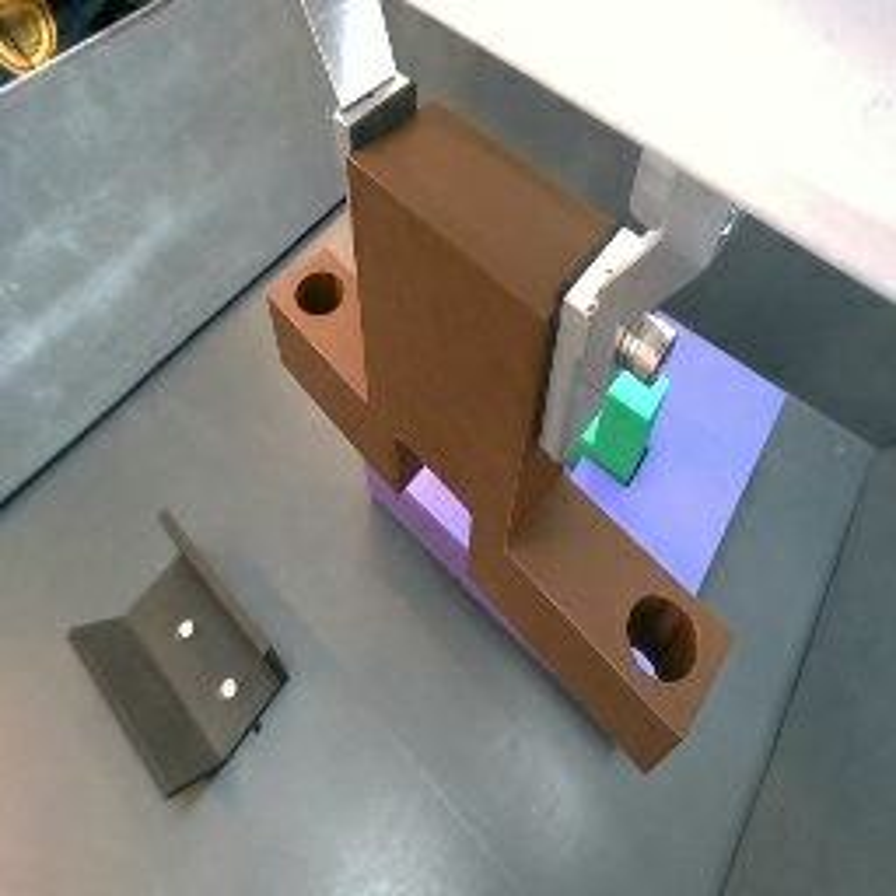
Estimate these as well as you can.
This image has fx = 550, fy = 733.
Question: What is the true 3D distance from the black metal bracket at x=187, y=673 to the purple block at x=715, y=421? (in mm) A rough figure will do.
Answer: Just about 403mm.

